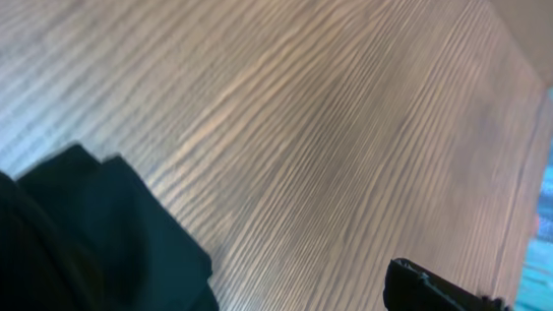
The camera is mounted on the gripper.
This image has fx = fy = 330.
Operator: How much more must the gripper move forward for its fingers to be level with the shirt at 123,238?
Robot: around 8.0 centimetres
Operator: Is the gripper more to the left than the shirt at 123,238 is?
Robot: nope
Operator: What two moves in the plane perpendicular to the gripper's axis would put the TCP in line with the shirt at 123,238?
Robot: left: 6.2 centimetres, down: 5.7 centimetres
